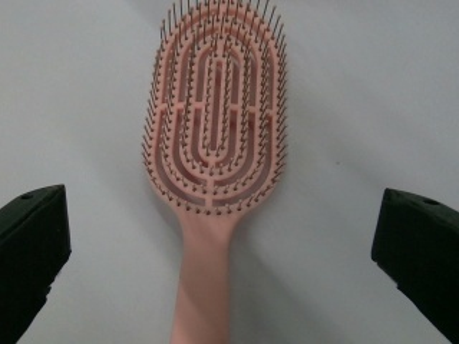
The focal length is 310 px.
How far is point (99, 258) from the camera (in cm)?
16.0
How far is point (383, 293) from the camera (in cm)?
14.8
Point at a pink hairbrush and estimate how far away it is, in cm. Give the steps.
Location: (215, 128)
Endpoints: (147, 170), (281, 173)
Size in pixels = sqrt((281 - 147)^2 + (173 - 170)^2) = 134 px
True size: about 6.6 cm
Depth = focal length * true size / size in pixels = 310 * 6.6 / 134 = 15.3 cm
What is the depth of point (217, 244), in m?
0.138
